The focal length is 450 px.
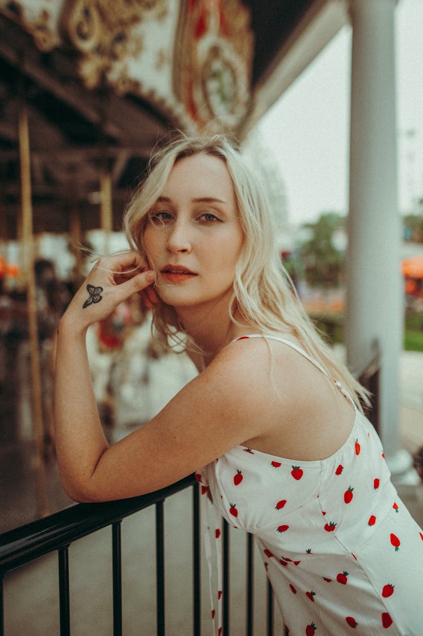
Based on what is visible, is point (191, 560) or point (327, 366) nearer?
point (327, 366)

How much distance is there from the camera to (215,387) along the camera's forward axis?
0.88 meters

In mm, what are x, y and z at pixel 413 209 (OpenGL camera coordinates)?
(10391, 5583, -22963)

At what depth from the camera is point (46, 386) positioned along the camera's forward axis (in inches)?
255

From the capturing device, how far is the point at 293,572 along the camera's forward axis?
3.75ft

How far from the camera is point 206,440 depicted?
899 millimetres

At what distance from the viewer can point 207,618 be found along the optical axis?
2345 mm

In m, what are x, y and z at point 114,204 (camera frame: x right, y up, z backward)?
(-2.32, 2.70, -10.68)

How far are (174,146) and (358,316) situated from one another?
299cm

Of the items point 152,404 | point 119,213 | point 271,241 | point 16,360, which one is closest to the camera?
point 271,241

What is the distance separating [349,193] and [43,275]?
4157 mm

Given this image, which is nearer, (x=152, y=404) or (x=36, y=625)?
(x=36, y=625)

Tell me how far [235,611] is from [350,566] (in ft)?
5.45

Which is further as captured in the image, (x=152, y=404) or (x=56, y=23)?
(x=152, y=404)

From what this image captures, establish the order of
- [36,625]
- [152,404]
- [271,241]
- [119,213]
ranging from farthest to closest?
[119,213] → [152,404] → [36,625] → [271,241]

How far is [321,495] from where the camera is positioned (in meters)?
1.01

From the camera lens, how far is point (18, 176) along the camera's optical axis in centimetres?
763

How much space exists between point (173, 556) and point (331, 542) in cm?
208

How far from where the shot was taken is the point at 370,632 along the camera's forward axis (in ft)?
3.42

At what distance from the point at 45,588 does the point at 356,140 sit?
12.5ft

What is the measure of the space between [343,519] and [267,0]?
7.25 meters

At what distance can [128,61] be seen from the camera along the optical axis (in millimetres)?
3218

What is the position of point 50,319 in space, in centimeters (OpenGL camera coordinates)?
(-194, -2, -546)
